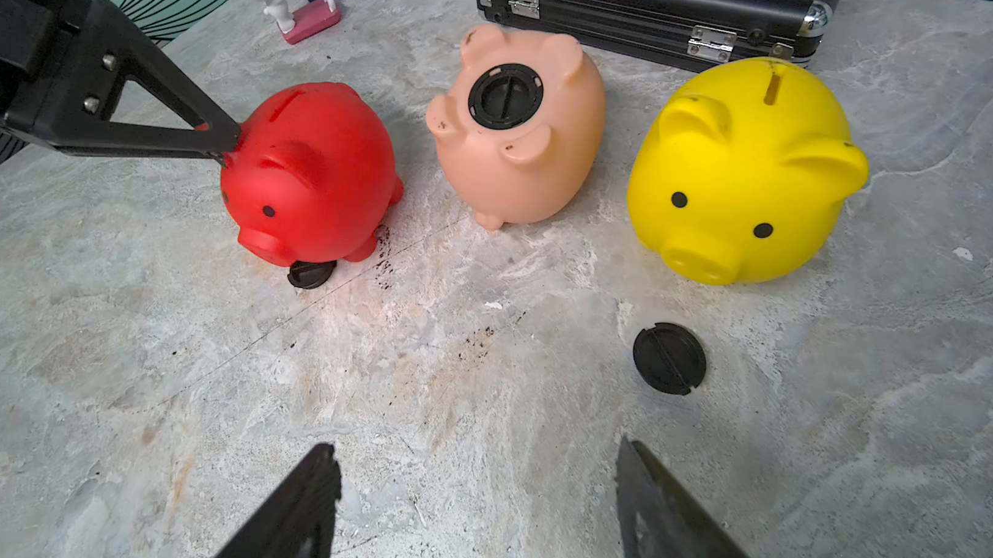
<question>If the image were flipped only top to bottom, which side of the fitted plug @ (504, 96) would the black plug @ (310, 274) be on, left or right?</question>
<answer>Left</answer>
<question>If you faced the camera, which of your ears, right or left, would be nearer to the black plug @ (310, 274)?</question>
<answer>Right</answer>
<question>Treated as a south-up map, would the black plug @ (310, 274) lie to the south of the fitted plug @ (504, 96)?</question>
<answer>No</answer>
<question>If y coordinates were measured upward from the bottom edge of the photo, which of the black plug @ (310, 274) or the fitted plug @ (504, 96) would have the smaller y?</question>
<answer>The black plug</answer>
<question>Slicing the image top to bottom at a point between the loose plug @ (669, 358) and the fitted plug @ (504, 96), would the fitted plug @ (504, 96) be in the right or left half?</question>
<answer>Left</answer>
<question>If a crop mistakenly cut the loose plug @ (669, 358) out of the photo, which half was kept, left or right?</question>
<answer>Left</answer>
